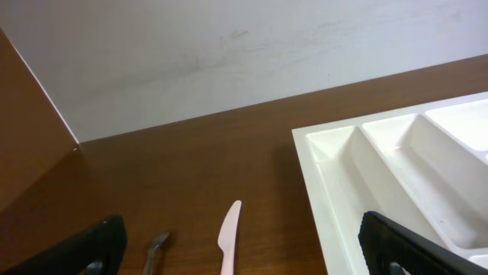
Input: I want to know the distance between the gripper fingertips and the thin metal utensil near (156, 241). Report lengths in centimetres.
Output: 25.7
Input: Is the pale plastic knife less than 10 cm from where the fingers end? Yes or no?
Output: No
